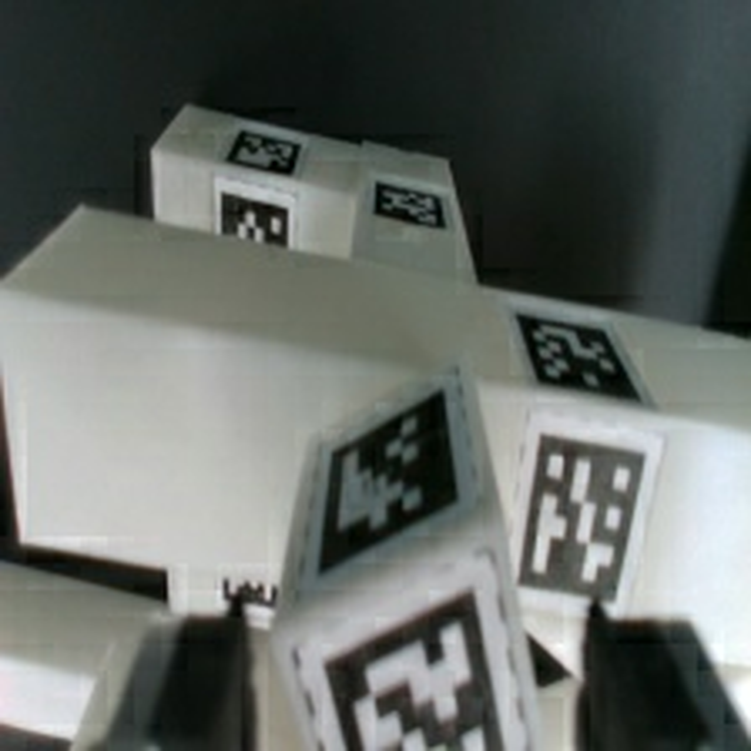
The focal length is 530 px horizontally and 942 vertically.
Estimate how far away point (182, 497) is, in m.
0.097
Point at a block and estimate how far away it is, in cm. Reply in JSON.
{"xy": [397, 625], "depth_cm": 6.7}
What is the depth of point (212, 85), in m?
0.180
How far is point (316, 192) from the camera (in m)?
0.154
